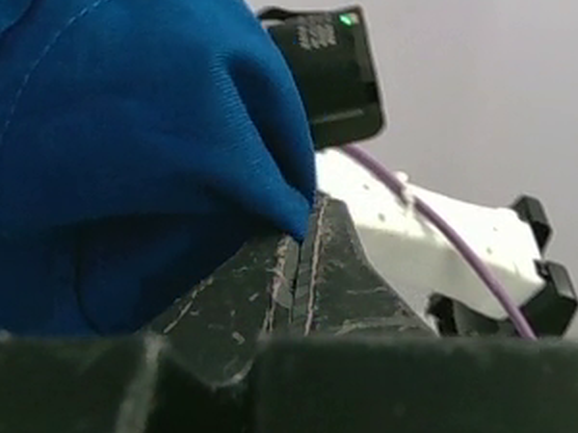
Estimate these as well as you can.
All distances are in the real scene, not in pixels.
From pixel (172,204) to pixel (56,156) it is 2.0 centimeters.
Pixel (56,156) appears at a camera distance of 12.1 centimeters.
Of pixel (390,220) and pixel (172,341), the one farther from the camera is pixel (390,220).
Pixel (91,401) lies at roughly 3.7 centimeters from the camera.
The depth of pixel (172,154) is 11.9 centimeters.
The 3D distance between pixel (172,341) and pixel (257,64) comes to 6.5 centimeters.
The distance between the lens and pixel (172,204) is 12.1 centimeters.
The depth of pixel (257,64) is 13.2 centimeters.
